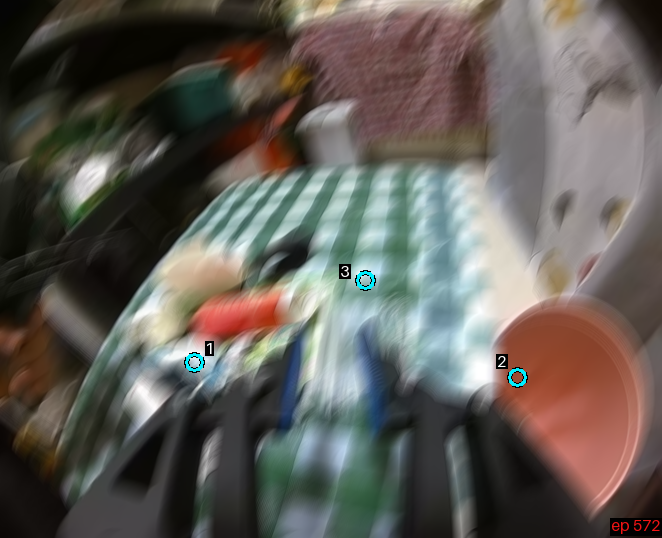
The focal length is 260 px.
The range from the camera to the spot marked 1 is 15.1 cm.
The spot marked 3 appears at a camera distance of 24.6 cm.
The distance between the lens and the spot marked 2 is 26.6 cm.
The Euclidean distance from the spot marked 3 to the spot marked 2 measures 27.2 cm.
